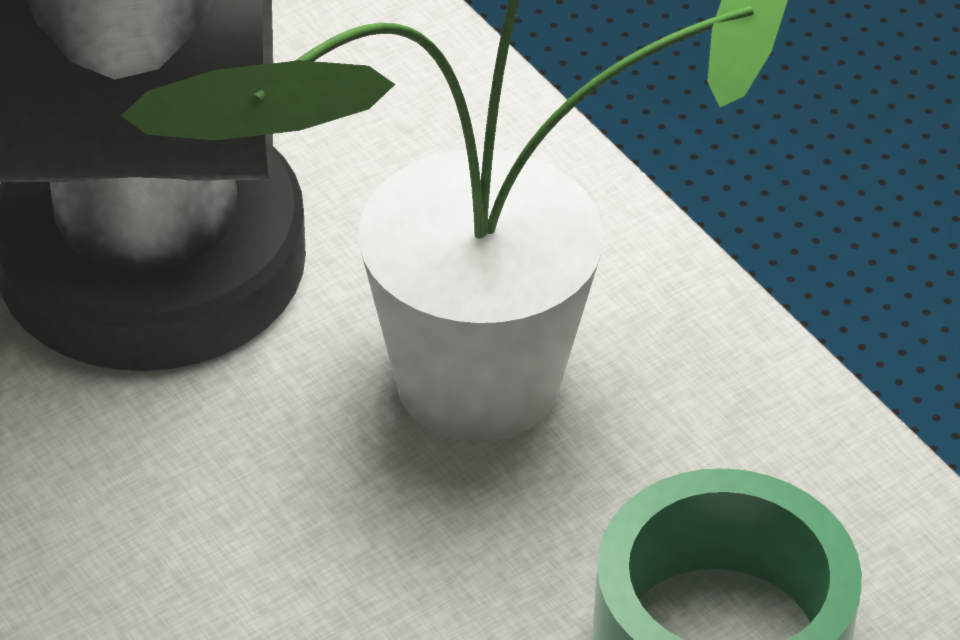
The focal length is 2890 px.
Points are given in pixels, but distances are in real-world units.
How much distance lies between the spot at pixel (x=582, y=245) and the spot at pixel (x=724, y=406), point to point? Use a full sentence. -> The segment joining the spot at pixel (x=582, y=245) and the spot at pixel (x=724, y=406) has a length of 109 millimetres.
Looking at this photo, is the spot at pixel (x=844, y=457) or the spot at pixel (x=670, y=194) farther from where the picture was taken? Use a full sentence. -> Between the spot at pixel (x=844, y=457) and the spot at pixel (x=670, y=194), the more distant from the lens is the spot at pixel (x=670, y=194).
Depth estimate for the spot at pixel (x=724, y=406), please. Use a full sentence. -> From the viewpoint of this photo, the spot at pixel (x=724, y=406) is 1210 millimetres away.
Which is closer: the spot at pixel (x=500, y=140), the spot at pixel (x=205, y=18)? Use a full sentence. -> Between the spot at pixel (x=500, y=140) and the spot at pixel (x=205, y=18), the lens is nearest to the spot at pixel (x=205, y=18).
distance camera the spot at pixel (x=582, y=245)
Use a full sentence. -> Seen from the camera, the spot at pixel (x=582, y=245) lies at a depth of 1150 millimetres.
